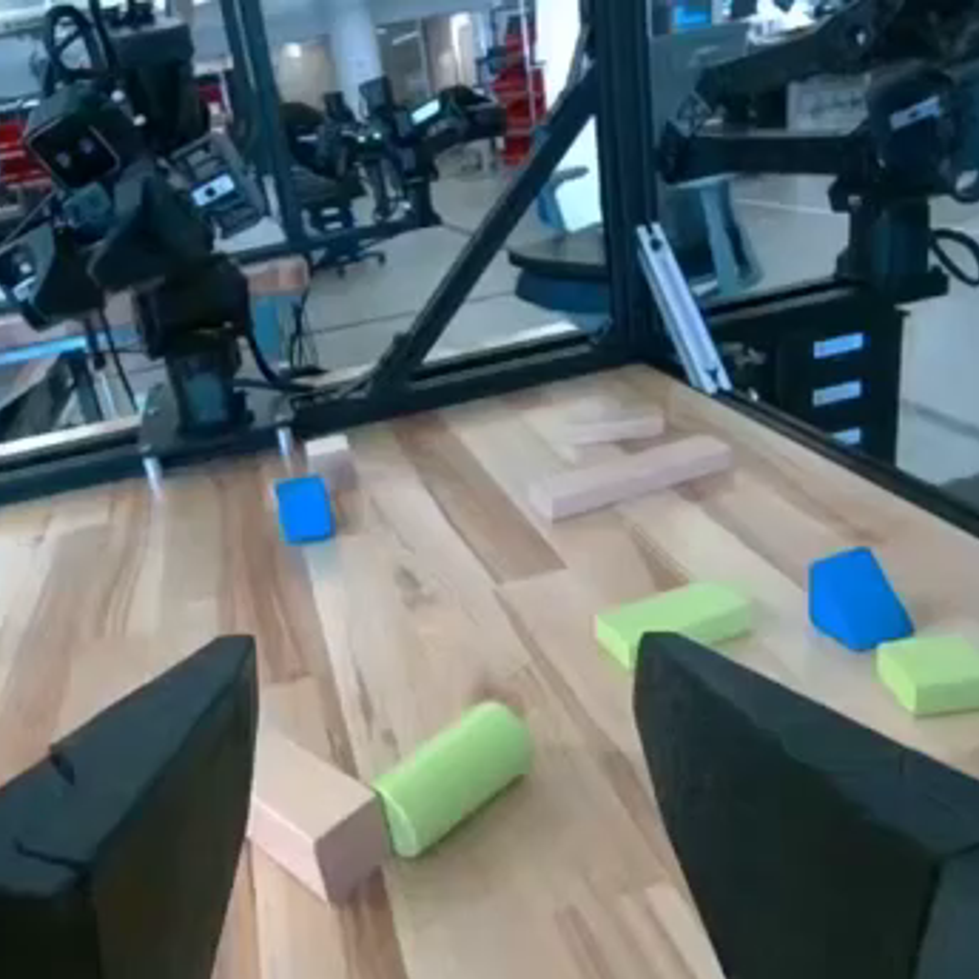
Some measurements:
shift to point the gripper at the green cylinder (m) = right by 0.022, down by 0.136
the light green cube at pixel column 701, row 610 lateral side relative to the gripper = right
camera range to the light green cube at pixel column 701, row 610 (m) = 0.401
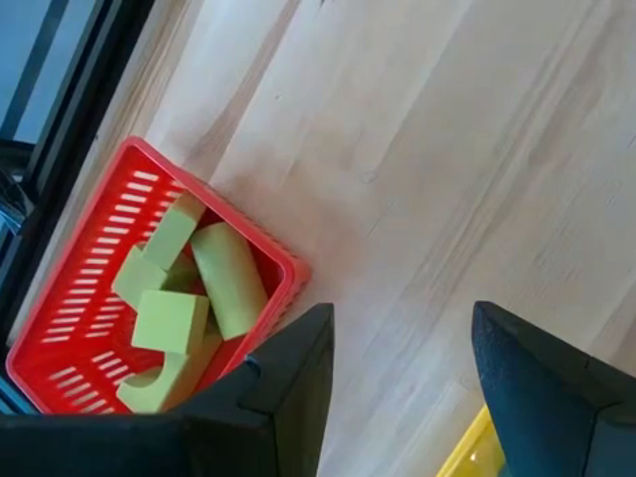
shift to point the gripper at the red tray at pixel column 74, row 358 (m) = left by 0.188, down by 0.097
the light green block at pixel column 222, row 250 lateral side relative to the gripper = left
camera range to the red tray (m) = 0.263
